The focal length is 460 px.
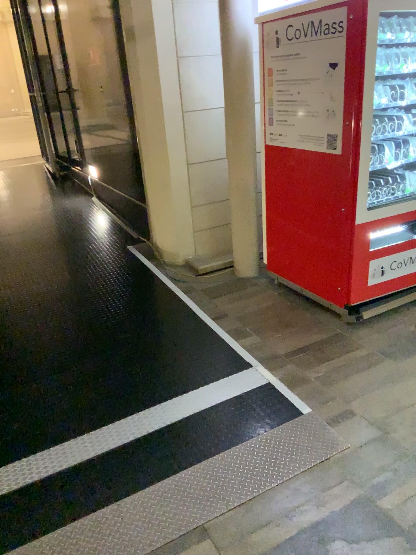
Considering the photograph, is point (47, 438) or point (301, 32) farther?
point (301, 32)

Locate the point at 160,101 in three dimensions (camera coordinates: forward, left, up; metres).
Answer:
(3.57, 0.36, 1.31)

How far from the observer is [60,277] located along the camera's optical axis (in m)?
3.57

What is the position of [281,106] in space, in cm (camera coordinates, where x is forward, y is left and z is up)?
(297, -48, 107)

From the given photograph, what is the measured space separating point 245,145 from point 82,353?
6.04 ft

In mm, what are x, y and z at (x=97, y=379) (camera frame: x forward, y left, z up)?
(2482, 591, -582)

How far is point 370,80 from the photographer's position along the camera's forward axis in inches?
94.8

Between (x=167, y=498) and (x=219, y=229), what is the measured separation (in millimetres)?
2711

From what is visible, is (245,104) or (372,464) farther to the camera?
(245,104)

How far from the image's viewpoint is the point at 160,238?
4090 millimetres

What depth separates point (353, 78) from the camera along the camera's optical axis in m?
2.38

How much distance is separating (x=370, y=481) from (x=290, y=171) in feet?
6.44

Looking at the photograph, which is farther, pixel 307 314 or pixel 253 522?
pixel 307 314

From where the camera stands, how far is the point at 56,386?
2.44 m

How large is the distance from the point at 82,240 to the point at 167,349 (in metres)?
1.92

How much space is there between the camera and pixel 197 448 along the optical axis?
6.61ft

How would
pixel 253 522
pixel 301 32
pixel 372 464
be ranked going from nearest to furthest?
pixel 253 522 < pixel 372 464 < pixel 301 32

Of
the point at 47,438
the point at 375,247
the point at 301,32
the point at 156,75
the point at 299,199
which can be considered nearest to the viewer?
the point at 47,438

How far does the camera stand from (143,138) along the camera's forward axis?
12.4 feet

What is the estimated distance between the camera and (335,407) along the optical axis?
2.21 meters

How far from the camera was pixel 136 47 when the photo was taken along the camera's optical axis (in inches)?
137

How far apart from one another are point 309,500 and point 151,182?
2.84 metres

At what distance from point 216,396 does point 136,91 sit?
8.31 ft
